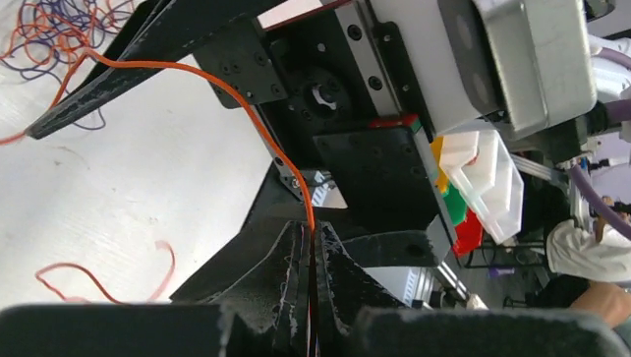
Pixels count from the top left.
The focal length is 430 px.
Determine whether point <513, 133> is positioned farther from the camera than point <402, 341>. Reply YES or NO.
YES.
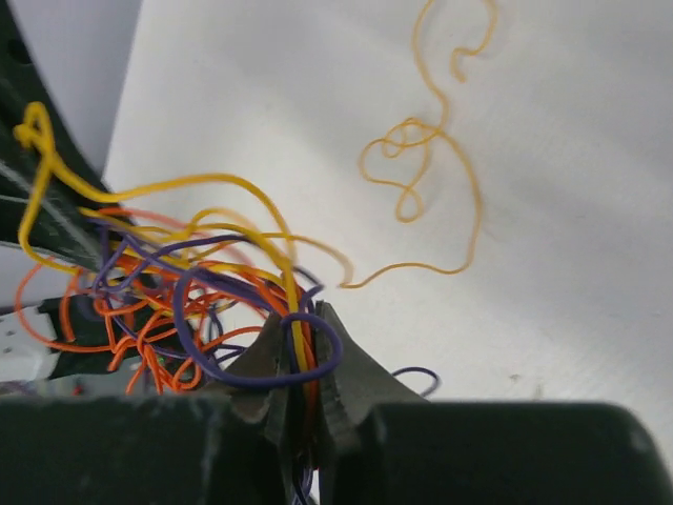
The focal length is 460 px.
Determine whether point <143, 475> is positioned farther from the camera than point <325, 165>. Reply YES or NO.
NO.
